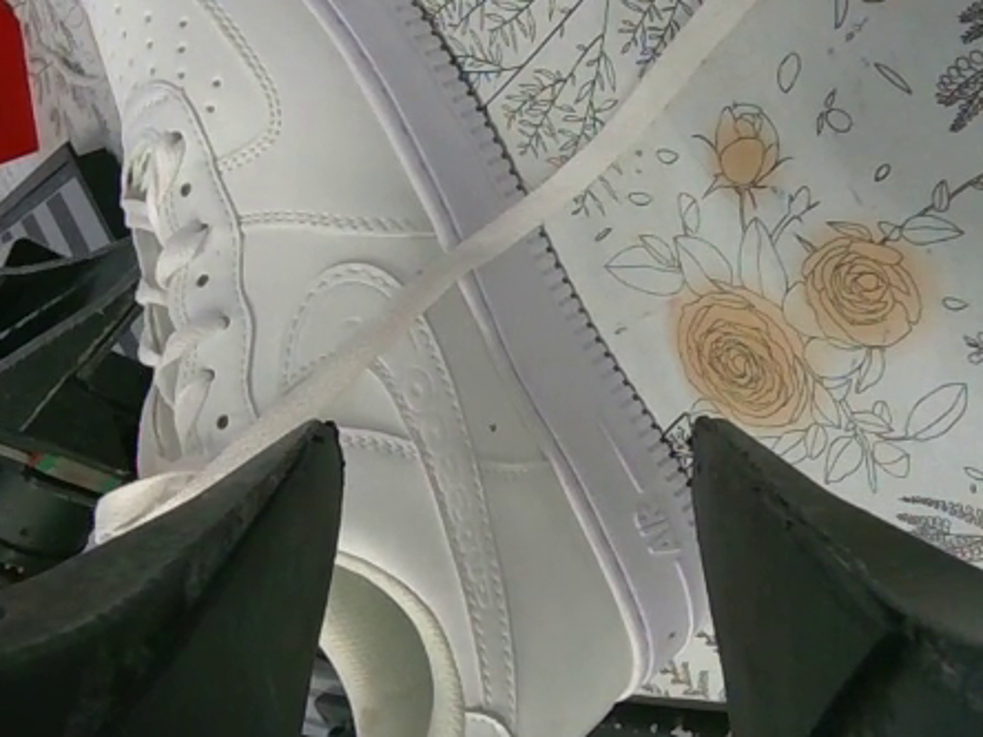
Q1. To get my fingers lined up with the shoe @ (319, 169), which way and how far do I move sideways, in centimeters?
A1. left 5.2 cm

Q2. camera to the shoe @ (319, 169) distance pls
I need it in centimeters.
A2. roughly 25.0 cm

